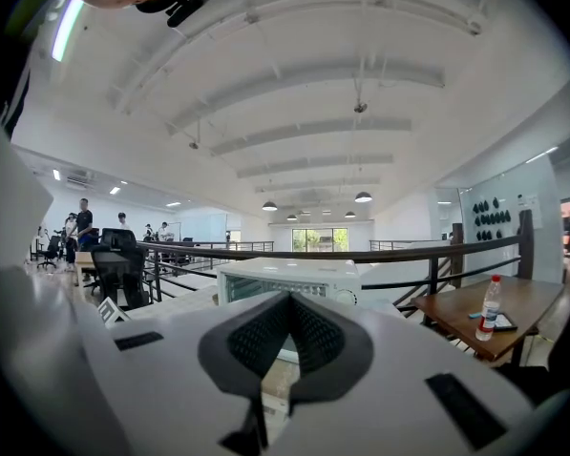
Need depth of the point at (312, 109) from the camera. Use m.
2.43

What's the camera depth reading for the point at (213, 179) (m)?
4.31

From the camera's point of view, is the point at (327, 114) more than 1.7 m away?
Yep.

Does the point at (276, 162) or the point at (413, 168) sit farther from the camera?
point at (276, 162)

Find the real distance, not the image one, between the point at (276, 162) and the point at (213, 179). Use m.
2.16

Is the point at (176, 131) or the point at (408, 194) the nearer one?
point at (176, 131)

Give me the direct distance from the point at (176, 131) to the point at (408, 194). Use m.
6.30

